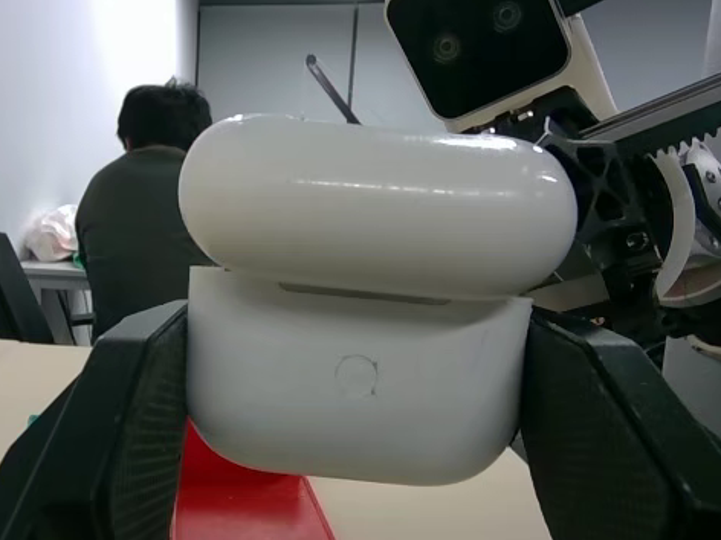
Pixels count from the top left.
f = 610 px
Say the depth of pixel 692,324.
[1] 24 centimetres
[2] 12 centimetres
1
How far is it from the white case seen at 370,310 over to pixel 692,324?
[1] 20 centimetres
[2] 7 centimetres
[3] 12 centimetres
1
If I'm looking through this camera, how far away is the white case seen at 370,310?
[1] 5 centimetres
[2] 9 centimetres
2
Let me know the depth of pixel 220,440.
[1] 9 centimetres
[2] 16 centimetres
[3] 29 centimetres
1
